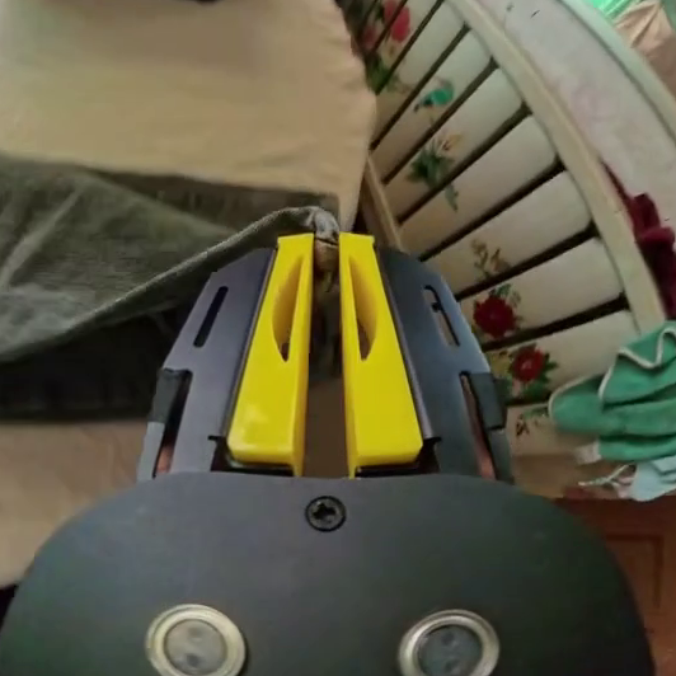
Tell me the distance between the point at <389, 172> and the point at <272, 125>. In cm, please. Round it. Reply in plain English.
From the point at <389, 172> to the point at <272, 125> it is 68 centimetres.

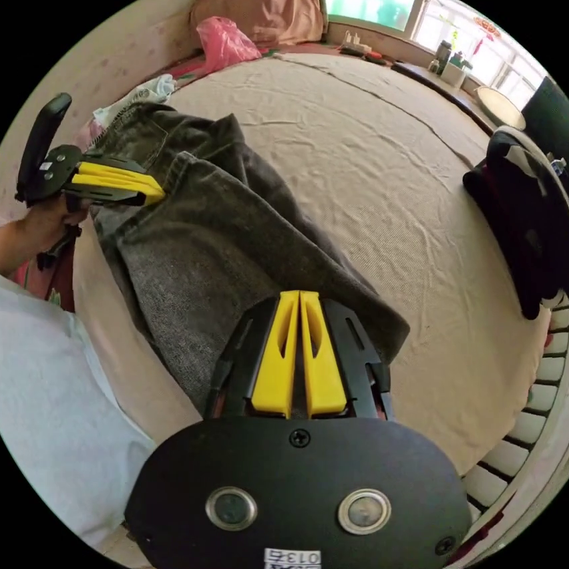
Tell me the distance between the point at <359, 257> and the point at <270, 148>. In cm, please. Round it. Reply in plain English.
From the point at <359, 257> to the point at <270, 148> it is 19 centimetres.

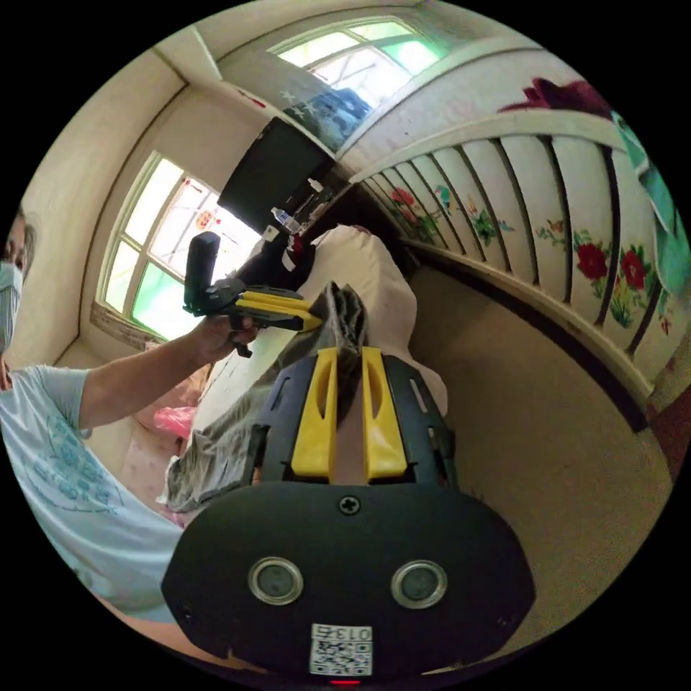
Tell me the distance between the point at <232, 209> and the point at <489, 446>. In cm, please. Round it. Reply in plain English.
From the point at <232, 209> to the point at <489, 446> it is 216 centimetres.

